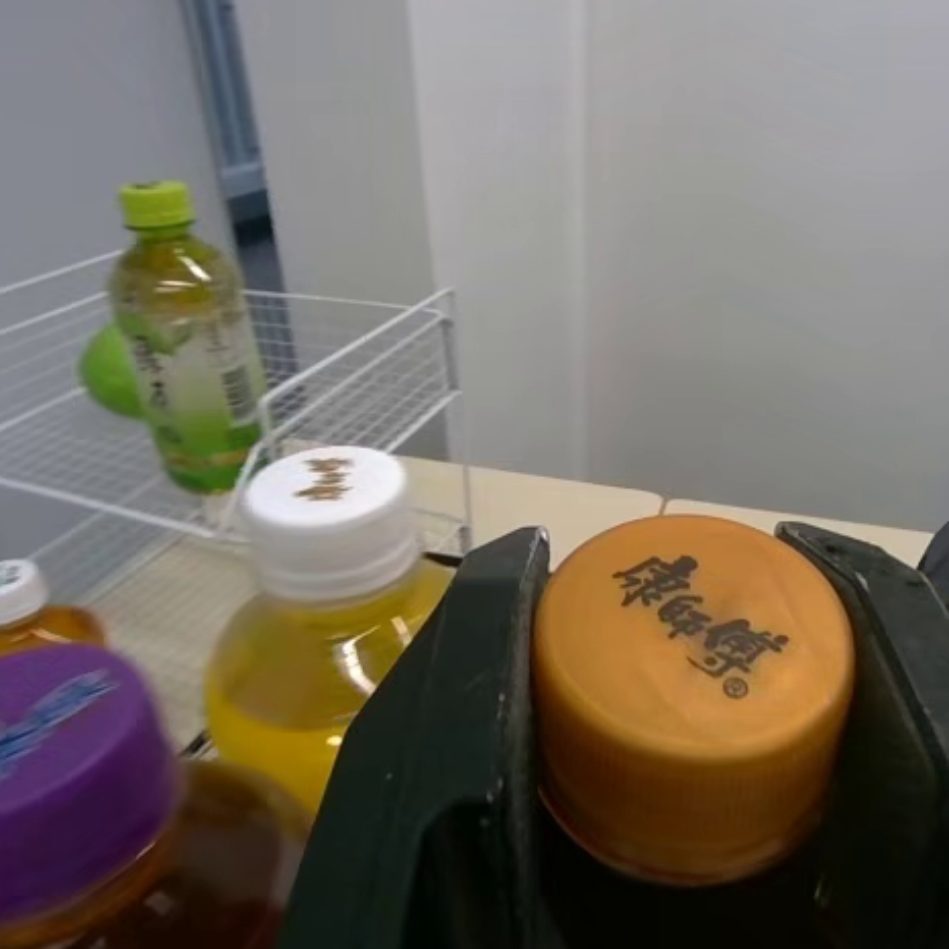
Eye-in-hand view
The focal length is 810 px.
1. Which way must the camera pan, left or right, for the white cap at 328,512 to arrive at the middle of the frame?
Left.
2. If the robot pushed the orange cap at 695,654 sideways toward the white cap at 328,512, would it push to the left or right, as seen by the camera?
Left.
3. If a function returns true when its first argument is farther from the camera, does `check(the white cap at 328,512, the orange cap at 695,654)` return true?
Yes.
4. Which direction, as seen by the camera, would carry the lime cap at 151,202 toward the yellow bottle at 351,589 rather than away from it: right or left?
Right.
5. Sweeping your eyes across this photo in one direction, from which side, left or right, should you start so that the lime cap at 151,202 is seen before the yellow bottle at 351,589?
Left.
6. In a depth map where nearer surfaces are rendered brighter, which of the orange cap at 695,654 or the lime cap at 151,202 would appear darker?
The lime cap.
